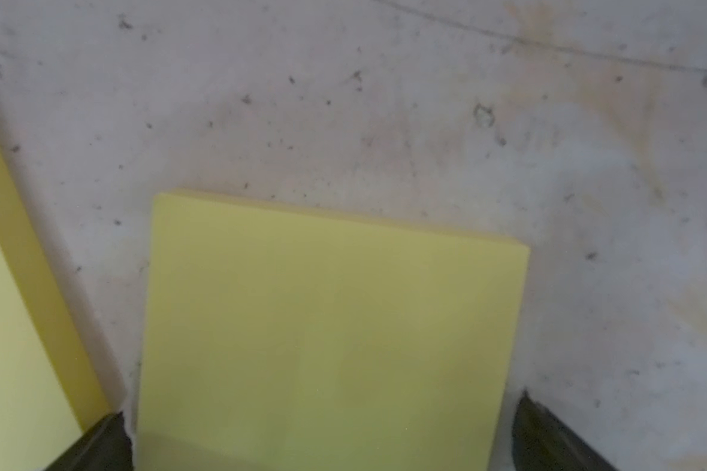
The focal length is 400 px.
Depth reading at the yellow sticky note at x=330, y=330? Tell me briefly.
It's about 8.6 centimeters away.
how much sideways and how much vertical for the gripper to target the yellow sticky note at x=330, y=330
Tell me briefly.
Go 0.2 centimeters right and 2.7 centimeters up.
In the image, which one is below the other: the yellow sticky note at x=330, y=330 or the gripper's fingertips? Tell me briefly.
In the image, the gripper's fingertips are below the yellow sticky note at x=330, y=330.
